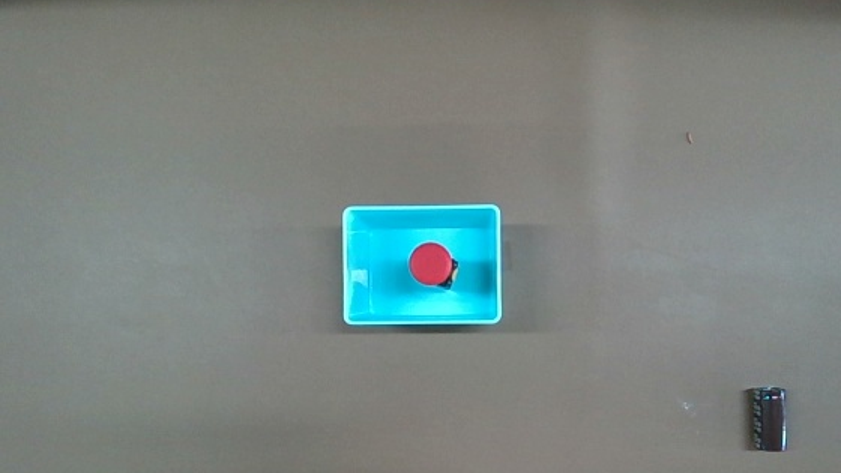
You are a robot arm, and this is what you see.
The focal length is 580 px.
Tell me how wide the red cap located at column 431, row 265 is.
3.9 cm or so.
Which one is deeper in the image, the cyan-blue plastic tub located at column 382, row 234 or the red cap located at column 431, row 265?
The cyan-blue plastic tub sits farther back.
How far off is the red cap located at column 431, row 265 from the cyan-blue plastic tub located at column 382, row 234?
Close to 10.5 cm.
